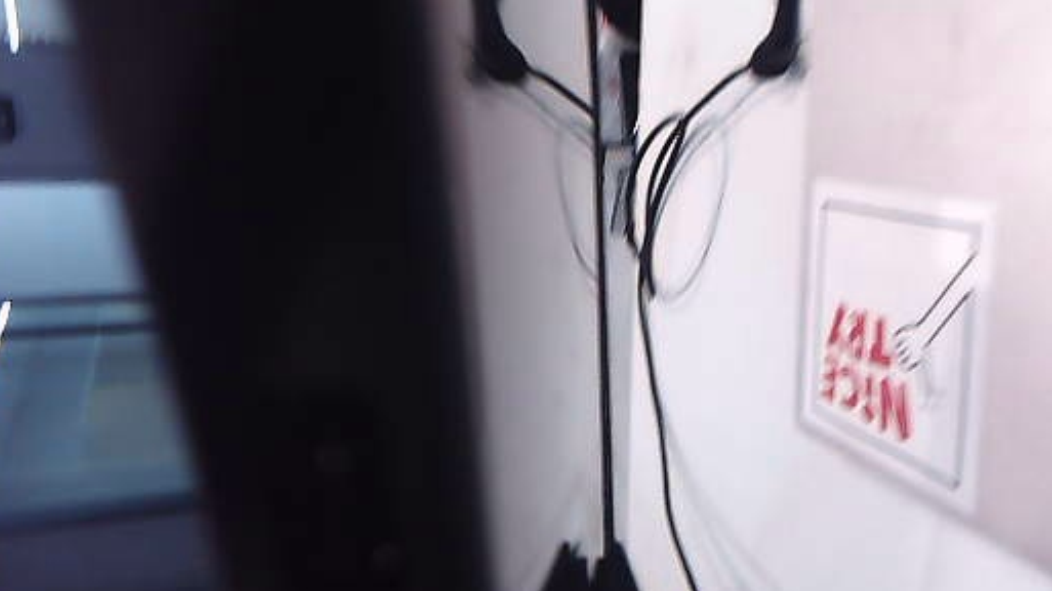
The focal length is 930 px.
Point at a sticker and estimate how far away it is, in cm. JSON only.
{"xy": [897, 257], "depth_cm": 29.8}
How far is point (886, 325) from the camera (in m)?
0.304
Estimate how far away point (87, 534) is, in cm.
242.3
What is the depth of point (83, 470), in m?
2.653
